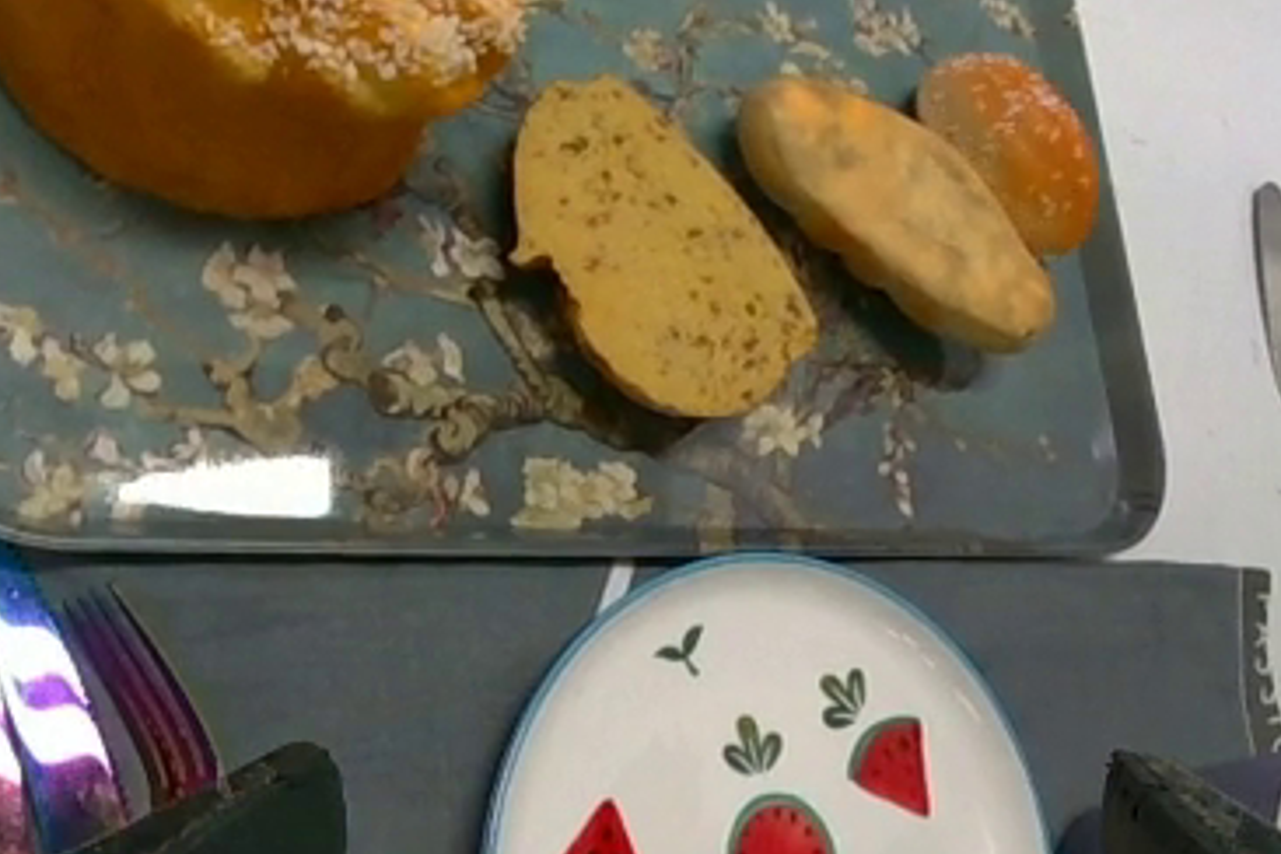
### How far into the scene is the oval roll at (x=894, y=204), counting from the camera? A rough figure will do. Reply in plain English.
0.46 m.

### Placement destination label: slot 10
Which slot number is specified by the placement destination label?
The placement destination label specifies slot 10.

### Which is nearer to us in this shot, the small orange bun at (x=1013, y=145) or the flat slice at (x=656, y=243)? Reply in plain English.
The flat slice is closer to the camera.

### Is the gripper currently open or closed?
The gripper is open

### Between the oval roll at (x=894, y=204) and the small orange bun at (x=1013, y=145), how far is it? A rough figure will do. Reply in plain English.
It comes to 0.07 m.

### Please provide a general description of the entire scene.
Several bread-like items, including a speckled slice and a bun topped with pale seeds, are arranged on a blue-green tray with a floral pattern. Below the tray, a white plate decorated with watermelon motifs lies on a grey cloth, with a shiny, purple-toned fork to its left. Two dark gripper jaws are visible at the lower edge of the view.

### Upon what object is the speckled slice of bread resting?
On the floral tray

